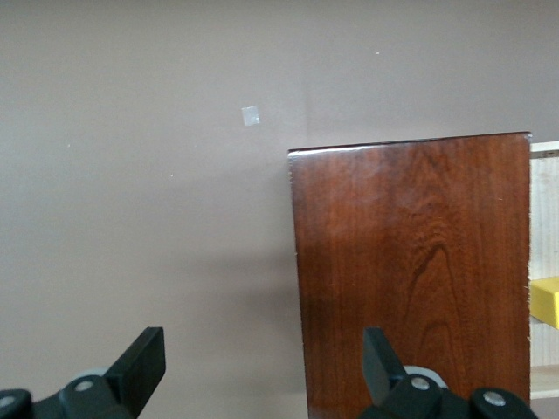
Note to self: check how much farther the surface at column 369, row 113 is from the camera than the box at column 410, row 262.
A: 11.1 inches
B: 7.4 inches
C: 16.7 inches
=> B
Looking at this photo, what's the depth of the surface at column 210, row 143?
A: 144.7 inches
B: 41.7 inches
C: 22.4 inches
D: 77.7 inches
=> C
From where this photo was taken, how far away is the surface at column 442, row 221?
A: 14.4 inches
B: 24.8 inches
=> A
Is the camera closer to the surface at column 336, row 344 than to the surface at column 162, row 152?
A: No
B: Yes
=> B
How long would a straight line from the surface at column 369, row 113 to the box at column 410, row 262 be?
A: 11.4 inches
B: 5.3 inches
=> A
Depth check: which is nearer the camera, the surface at column 525, row 328 or the surface at column 240, row 180?
A: the surface at column 240, row 180
B: the surface at column 525, row 328
=> B
